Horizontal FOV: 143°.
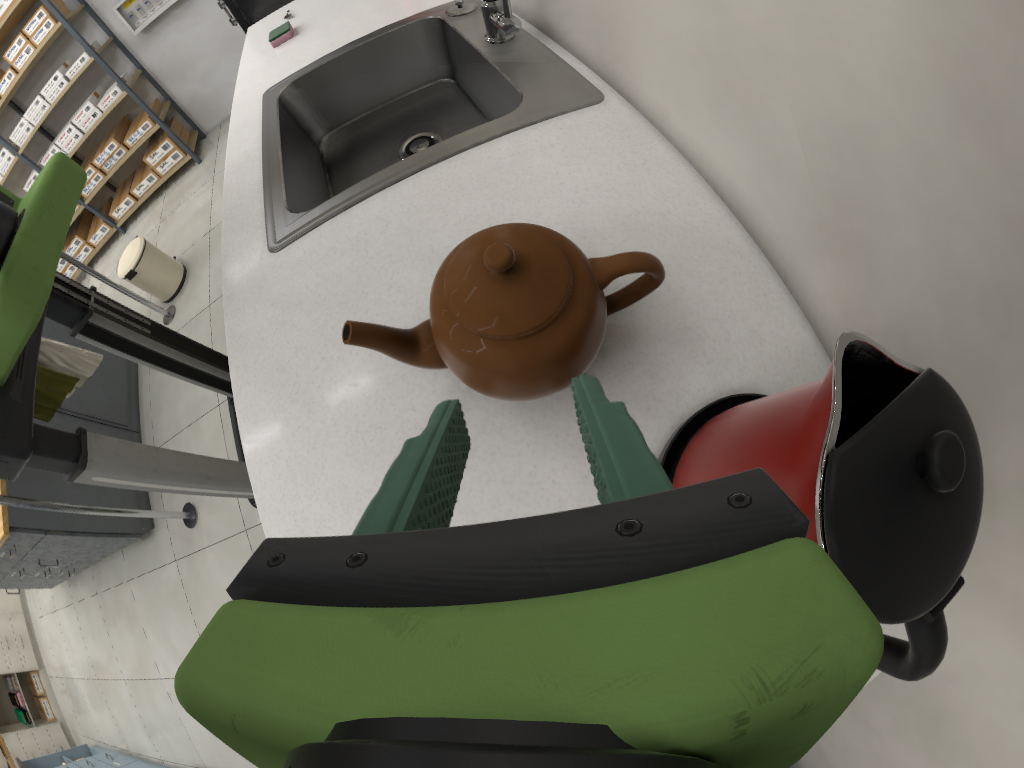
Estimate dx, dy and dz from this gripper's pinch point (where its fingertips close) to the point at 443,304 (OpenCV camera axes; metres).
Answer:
(-0.051, -0.068, 0.094)

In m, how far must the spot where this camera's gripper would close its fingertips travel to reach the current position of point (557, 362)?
0.094

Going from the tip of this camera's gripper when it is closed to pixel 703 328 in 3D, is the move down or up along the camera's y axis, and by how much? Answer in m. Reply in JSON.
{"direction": "up", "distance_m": 0.066}

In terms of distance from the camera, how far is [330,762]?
2.6cm

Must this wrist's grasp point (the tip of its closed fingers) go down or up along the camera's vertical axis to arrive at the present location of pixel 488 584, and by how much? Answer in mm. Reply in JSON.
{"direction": "down", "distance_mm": 19}

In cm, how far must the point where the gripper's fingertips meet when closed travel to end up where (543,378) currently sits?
9.8

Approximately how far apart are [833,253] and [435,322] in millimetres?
345

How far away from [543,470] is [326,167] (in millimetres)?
783

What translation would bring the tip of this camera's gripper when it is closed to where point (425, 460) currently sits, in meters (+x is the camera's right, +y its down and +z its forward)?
(-0.032, 0.012, -0.055)

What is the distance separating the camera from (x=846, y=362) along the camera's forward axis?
0.483ft

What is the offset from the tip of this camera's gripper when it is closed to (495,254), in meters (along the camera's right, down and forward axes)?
(-0.013, -0.091, 0.054)

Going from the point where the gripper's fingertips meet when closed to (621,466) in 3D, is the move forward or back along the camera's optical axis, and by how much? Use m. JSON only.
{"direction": "back", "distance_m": 0.084}

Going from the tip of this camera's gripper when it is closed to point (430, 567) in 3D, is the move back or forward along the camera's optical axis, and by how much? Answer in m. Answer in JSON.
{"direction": "back", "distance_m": 0.120}

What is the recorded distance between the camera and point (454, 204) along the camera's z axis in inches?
17.20

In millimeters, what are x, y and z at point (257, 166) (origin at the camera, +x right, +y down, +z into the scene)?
(-431, -368, 532)

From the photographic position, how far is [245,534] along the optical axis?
1318 millimetres

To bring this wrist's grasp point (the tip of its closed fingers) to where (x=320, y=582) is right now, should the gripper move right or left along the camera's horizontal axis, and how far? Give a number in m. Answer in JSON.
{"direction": "left", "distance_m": 0.039}

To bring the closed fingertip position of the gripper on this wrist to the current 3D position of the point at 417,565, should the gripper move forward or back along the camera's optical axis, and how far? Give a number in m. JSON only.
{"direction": "back", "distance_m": 0.119}

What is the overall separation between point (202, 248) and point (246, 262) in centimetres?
200.4

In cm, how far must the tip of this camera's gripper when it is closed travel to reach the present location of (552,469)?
17.7
